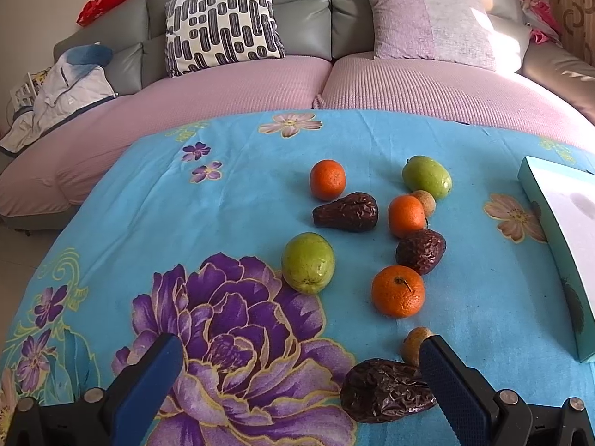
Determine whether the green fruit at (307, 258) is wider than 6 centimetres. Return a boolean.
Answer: False
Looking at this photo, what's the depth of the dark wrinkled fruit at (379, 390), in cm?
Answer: It's roughly 12.7 centimetres from the lens.
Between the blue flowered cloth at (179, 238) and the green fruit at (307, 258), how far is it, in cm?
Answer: I get 13.7 centimetres.
